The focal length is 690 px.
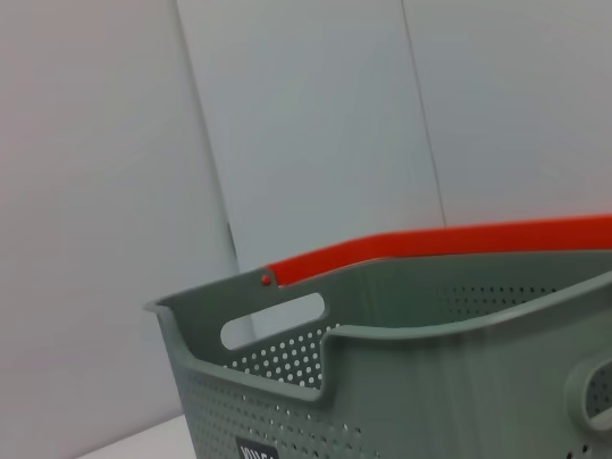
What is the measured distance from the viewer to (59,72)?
2.768 feet

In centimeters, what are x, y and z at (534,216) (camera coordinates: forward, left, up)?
(53.9, -18.0, 1.0)

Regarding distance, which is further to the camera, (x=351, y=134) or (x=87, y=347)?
(x=87, y=347)

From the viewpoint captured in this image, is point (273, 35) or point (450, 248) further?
point (273, 35)

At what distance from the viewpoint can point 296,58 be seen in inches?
29.25

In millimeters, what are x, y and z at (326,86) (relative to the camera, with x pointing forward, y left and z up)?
(716, -21, 148)

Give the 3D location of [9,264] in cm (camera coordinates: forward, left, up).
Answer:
(80.9, 34.0, -4.0)

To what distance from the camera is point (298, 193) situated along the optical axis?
2.618 feet

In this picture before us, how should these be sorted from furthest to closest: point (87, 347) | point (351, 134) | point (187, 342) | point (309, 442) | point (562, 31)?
point (87, 347) → point (351, 134) → point (187, 342) → point (562, 31) → point (309, 442)

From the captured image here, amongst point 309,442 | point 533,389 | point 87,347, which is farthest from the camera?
point 87,347

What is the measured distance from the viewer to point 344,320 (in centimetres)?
66.5

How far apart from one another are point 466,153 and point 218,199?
0.44 m

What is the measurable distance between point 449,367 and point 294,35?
53.3 centimetres

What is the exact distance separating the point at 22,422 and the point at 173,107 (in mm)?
426

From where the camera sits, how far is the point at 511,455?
288mm

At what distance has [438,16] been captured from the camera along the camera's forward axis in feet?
1.89

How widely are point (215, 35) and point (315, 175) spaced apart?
0.773 ft

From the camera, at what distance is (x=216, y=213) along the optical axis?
0.94 metres

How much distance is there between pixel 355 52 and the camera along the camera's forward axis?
670 millimetres

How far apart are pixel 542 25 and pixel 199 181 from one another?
0.54 metres

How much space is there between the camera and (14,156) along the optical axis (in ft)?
2.67

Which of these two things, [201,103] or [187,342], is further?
[201,103]

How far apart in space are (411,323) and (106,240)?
0.41 metres
